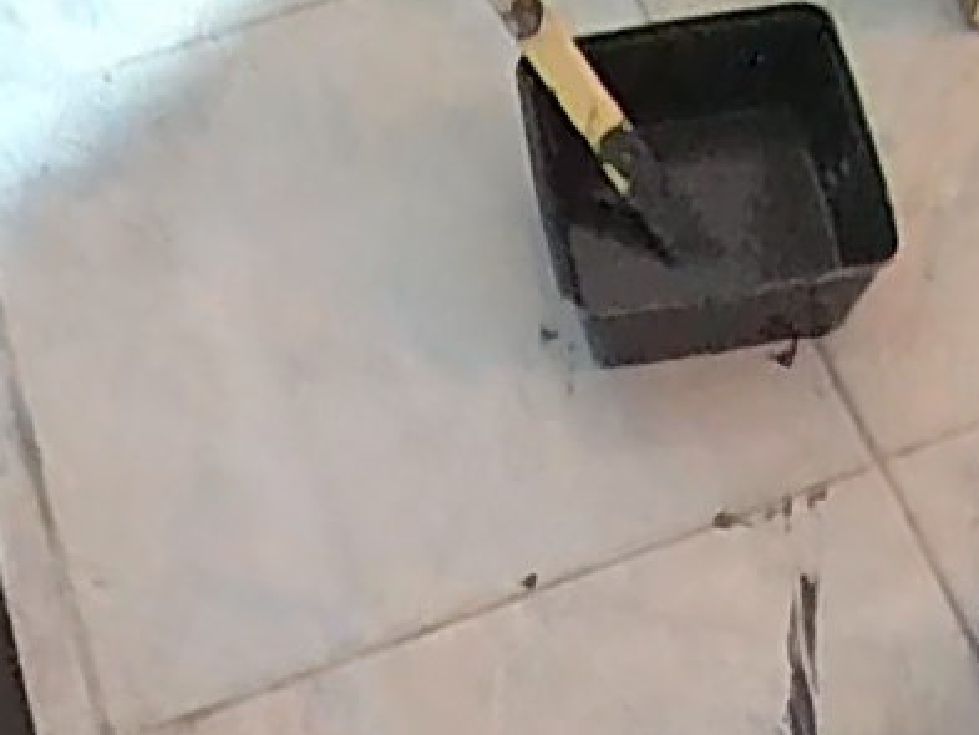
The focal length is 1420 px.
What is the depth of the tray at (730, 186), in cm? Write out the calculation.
Opposite edges: (538, 216), (878, 156)
Actual size ≈ 17.5 cm
Size in pixels = √((878 - 538)² + (216 - 156)²) = 345 px
Depth = focal length × actual size / size in pixels = 1420 × 17.5 / 345 = 72.0 cm
